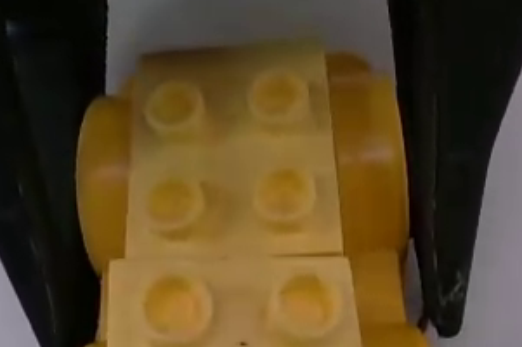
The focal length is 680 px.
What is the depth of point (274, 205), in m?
0.100
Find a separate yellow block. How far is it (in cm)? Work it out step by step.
Position in the image: (233, 143)
Edge pixels: (130, 152), (333, 148)
Apparent span = sqrt((333 - 130)^2 + (152 - 148)^2) = 203 px
Actual span ≈ 3.2 cm
Distance from the camera = focal length * actual span / apparent span = 680 * 3.2 / 203 = 10.7 cm
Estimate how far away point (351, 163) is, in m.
0.104
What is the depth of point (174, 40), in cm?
16.3
